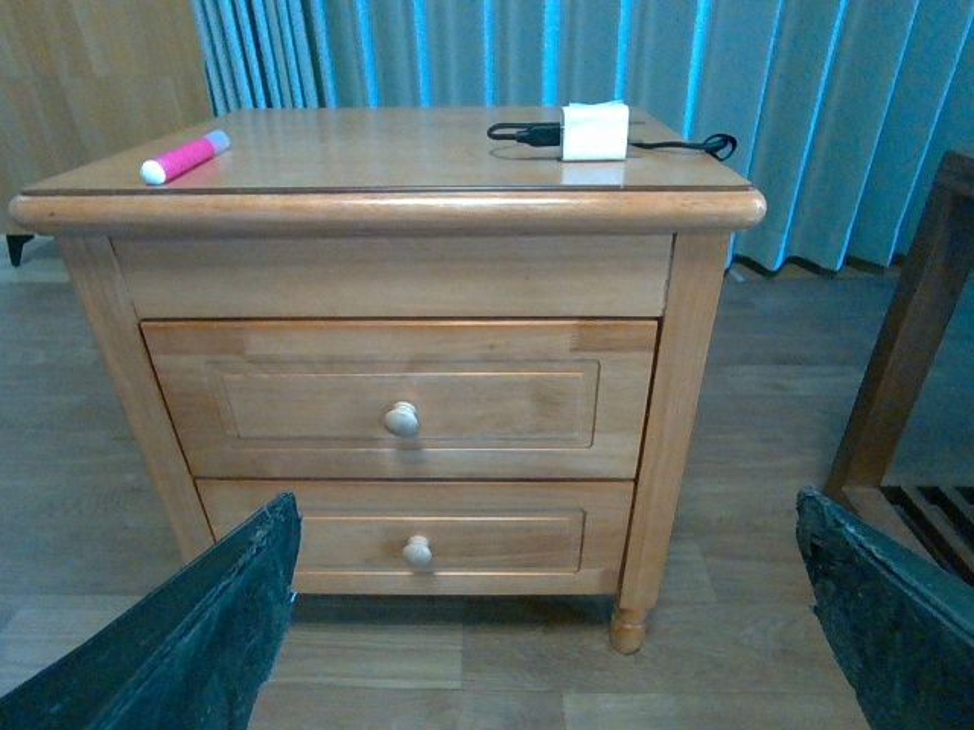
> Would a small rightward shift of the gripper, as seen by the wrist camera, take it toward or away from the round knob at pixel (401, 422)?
away from
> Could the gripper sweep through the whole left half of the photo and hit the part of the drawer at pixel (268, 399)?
yes
